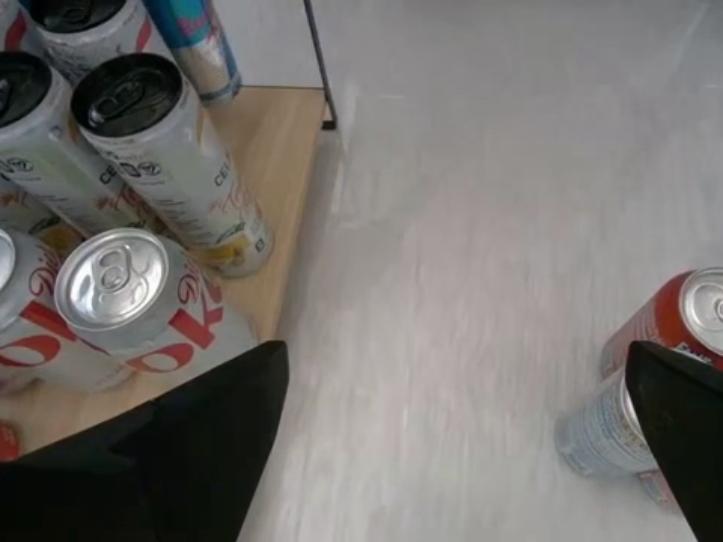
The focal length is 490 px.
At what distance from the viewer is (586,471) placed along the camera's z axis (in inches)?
12.21

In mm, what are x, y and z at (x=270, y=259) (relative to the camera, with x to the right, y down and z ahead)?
(-67, -8, 371)

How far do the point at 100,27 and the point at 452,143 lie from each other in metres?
0.29

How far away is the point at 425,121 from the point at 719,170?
276 mm

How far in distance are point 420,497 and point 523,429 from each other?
8.7 centimetres

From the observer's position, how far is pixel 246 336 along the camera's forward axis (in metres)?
0.32

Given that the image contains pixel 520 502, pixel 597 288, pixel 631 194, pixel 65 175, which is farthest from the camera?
pixel 631 194

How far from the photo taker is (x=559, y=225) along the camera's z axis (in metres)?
0.41

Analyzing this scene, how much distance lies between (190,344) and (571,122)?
398mm

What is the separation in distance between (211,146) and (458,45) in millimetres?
363

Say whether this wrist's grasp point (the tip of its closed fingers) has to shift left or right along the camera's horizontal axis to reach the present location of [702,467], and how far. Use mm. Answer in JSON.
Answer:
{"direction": "right", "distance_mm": 37}

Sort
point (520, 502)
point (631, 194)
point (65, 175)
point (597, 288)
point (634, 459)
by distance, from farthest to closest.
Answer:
point (631, 194) → point (597, 288) → point (520, 502) → point (65, 175) → point (634, 459)

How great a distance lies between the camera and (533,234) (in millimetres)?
409

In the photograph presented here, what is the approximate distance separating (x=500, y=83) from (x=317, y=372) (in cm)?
34.3

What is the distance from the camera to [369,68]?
0.52 metres

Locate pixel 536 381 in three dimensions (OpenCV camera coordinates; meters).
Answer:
(0.132, 0.083, 0.353)

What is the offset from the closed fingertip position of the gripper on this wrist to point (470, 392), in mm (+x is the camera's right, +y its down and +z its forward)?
(61, 70, 249)

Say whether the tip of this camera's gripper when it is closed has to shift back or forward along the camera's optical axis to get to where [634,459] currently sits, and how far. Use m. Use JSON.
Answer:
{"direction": "forward", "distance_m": 0.136}

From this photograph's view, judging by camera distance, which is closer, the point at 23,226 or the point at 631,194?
the point at 23,226

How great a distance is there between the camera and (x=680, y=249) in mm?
385

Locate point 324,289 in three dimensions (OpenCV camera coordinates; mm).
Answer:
(-30, 16, 410)

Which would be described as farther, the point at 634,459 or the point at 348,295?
the point at 348,295

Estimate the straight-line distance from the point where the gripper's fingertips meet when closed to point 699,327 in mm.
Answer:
196

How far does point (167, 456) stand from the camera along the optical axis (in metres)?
0.07

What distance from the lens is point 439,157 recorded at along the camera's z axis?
0.46 metres

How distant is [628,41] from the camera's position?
49.7cm

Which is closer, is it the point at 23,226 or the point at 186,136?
the point at 186,136
